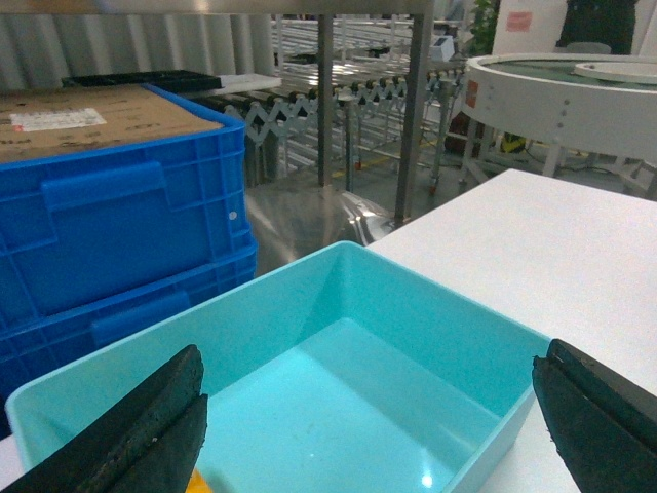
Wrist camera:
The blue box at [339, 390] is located 12 inches from the end effector's fingertips.
